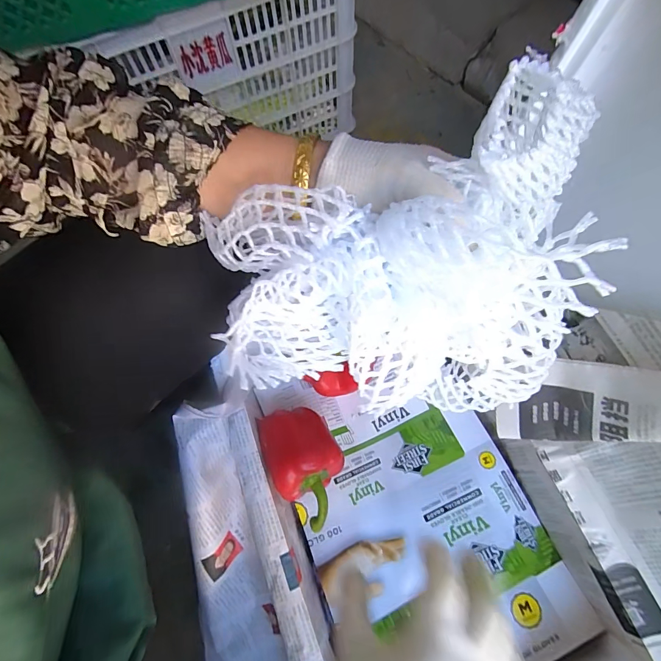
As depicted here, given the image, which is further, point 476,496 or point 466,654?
point 476,496

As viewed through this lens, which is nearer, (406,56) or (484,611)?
(484,611)

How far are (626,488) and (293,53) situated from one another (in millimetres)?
701

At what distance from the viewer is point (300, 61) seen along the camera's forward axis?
593mm

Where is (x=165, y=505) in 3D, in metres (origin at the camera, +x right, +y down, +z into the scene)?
(-0.235, 0.249, 0.522)

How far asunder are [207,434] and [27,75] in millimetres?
292

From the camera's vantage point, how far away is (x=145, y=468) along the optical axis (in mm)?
526

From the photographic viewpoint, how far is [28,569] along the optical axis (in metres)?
0.171

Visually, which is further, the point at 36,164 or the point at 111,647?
the point at 111,647

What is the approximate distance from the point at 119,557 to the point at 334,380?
242mm

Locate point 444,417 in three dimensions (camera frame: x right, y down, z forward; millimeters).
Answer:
(136, 103, 437)

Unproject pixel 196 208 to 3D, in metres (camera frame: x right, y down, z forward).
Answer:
(-0.083, -0.075, 0.227)

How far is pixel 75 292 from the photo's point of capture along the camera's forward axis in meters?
0.314

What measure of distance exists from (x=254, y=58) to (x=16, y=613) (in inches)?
26.56

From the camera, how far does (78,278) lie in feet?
1.016

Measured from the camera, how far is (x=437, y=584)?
0.218 m

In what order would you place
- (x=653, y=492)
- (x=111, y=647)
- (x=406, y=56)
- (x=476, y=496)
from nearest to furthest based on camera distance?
(x=111, y=647), (x=653, y=492), (x=476, y=496), (x=406, y=56)

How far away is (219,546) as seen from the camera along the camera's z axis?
1.254 feet

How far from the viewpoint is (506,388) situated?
221mm

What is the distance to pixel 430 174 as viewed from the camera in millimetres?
201

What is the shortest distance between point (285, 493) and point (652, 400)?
0.312m

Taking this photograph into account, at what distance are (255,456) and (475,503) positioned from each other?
24.7 centimetres

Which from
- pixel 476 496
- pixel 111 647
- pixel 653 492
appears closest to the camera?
pixel 111 647
